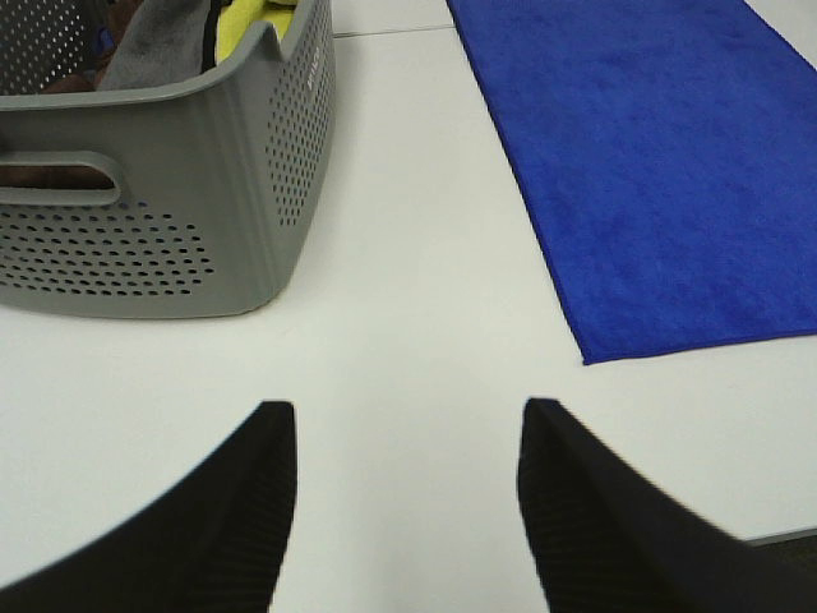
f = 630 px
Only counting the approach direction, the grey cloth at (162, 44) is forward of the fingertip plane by 35.4 cm.
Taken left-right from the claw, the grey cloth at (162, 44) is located 15.8 cm left.
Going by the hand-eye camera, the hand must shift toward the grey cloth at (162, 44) up.
